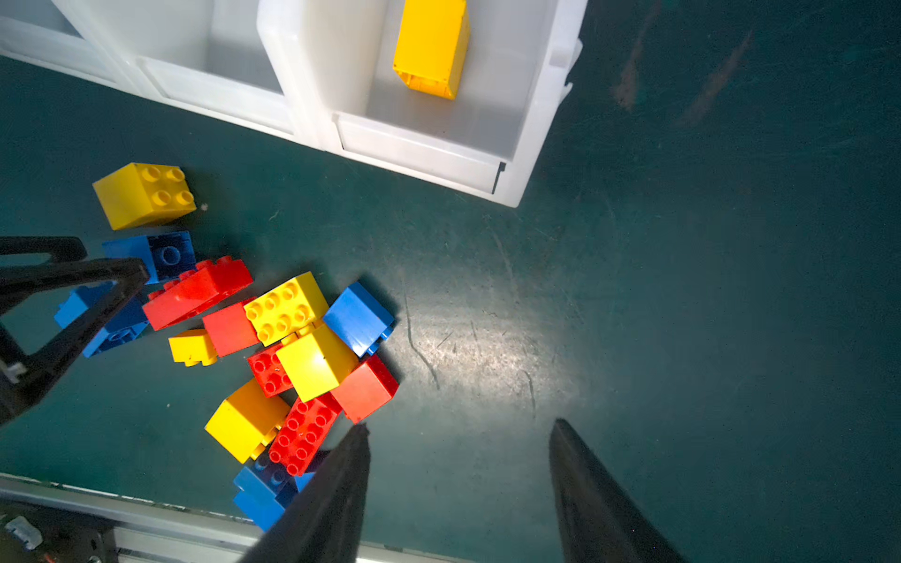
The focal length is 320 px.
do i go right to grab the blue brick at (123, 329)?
no
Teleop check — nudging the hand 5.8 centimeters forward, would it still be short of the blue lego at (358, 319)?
yes
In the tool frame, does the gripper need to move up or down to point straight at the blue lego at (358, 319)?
down
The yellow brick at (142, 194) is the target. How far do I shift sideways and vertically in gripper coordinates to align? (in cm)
left by 21.0 centimeters, up by 3.7 centimeters
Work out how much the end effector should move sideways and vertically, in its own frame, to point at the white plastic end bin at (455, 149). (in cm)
right by 0.2 centimeters, up by 6.7 centimeters
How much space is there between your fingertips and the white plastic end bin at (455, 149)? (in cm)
13.3 centimeters
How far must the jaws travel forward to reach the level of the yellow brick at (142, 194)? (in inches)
5.8 inches
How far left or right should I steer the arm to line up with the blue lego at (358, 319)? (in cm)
left by 6.5 centimeters
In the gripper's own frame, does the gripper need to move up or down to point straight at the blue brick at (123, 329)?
down
